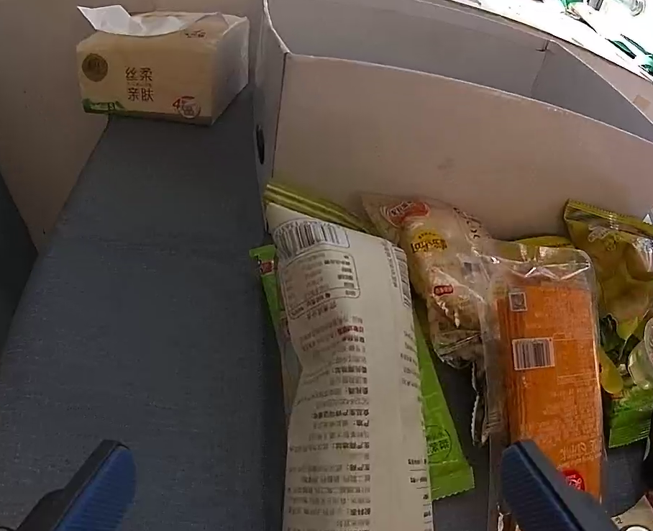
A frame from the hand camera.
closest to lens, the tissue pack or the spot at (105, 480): spot at (105, 480)
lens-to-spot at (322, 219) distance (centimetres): 20.1
